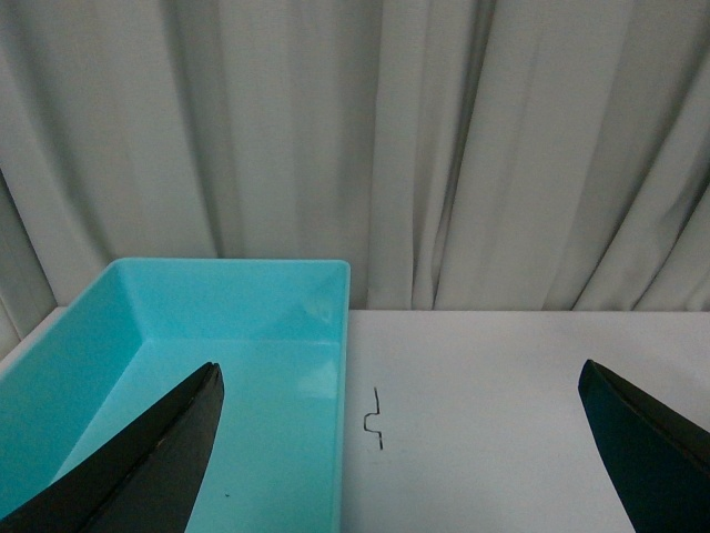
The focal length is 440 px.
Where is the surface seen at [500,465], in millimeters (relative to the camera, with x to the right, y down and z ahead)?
(122, 161, 368)

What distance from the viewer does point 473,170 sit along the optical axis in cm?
43.7

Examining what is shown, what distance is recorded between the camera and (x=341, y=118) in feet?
1.395

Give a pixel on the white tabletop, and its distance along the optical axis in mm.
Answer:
[488,389], 441 mm

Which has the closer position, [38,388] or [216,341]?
[38,388]

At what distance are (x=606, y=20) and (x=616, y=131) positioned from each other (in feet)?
0.358

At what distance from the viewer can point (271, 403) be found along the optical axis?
41.7 centimetres

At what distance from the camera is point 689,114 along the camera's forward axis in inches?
15.83

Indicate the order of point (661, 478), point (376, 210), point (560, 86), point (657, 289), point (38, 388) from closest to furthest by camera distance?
point (661, 478) → point (38, 388) → point (560, 86) → point (376, 210) → point (657, 289)

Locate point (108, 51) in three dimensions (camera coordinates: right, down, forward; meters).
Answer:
(-0.212, -0.190, 0.376)

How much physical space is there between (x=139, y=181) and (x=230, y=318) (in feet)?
0.547

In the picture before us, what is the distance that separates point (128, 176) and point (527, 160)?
1.309 feet

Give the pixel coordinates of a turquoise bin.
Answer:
(226,366)

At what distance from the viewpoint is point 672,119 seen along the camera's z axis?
420 mm

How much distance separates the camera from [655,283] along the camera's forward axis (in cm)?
52.7

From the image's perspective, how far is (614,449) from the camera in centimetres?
8.9

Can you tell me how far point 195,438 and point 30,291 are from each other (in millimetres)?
543

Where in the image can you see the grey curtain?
(444, 146)

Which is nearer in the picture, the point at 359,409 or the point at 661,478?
the point at 661,478

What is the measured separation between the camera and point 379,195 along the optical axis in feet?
1.483
